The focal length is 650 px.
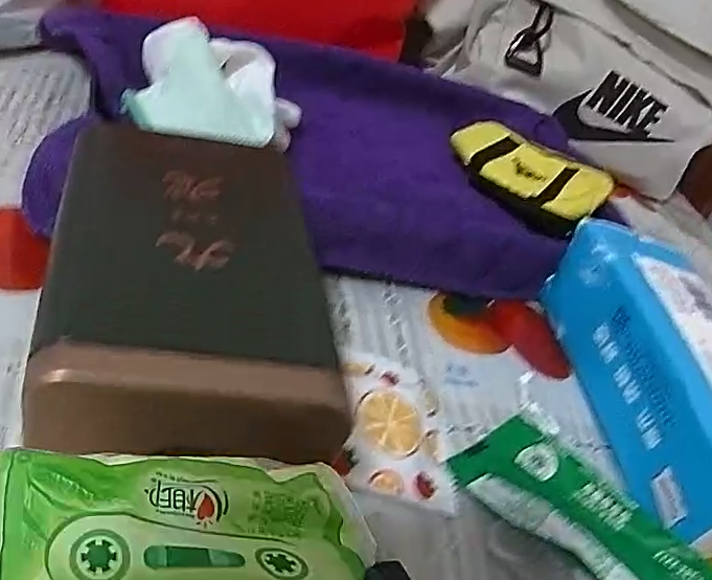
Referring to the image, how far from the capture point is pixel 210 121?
29.9 centimetres

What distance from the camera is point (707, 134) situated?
0.576m

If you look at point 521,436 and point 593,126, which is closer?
point 521,436

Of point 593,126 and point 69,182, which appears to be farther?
point 593,126

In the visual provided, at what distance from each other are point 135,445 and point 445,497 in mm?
121

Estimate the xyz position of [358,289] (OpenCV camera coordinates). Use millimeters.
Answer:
(1, 0, 291)

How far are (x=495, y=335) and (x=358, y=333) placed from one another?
7.6cm

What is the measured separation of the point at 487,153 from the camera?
0.416m

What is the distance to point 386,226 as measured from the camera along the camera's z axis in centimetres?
27.9

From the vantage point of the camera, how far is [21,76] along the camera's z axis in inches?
13.65

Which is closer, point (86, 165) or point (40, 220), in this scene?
point (86, 165)

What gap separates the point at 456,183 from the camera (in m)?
0.410

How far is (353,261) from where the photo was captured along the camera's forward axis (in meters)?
0.284

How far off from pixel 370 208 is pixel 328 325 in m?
0.116

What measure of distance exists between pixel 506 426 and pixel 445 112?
0.957 feet

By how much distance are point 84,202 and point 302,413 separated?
0.291 feet

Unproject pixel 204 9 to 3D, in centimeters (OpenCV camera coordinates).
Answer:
(-9.6, -20.5, 42.5)

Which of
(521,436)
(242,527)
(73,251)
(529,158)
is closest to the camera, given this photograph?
(242,527)

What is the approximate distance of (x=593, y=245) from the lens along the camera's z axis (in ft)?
0.990

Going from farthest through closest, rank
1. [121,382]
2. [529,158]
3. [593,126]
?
[593,126]
[529,158]
[121,382]

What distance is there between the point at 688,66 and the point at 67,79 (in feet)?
1.788

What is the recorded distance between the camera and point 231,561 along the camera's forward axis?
95 mm

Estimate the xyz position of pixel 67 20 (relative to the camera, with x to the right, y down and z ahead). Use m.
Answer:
(-0.161, -0.171, 0.338)
